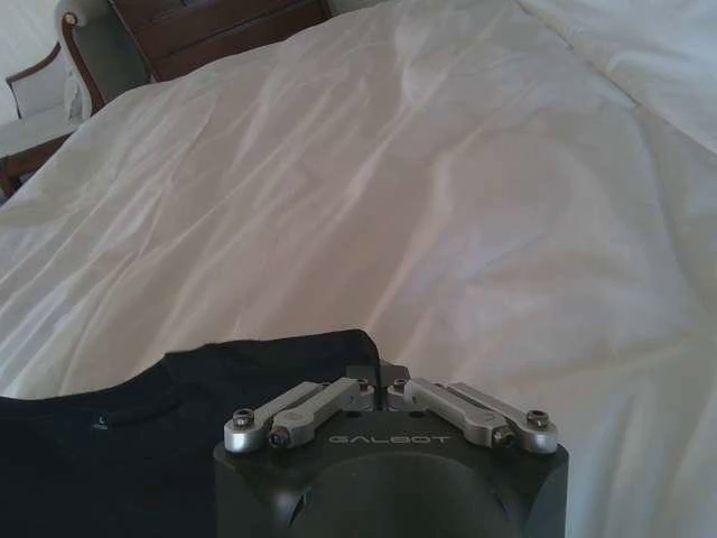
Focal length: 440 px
Find the distance between point (295, 56) and the camera. (in mm) Return JSON. Answer: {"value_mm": 978}
Distance to point (134, 37) exceeds distance to point (424, 348) by how much in mm? Return JSON. Answer: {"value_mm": 2184}
How far into the scene is point (669, 224), counting from the camera in mm? Return JSON. Answer: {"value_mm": 330}
Need depth of point (119, 294) from the camera. (in mm) Return JSON. Answer: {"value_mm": 493}
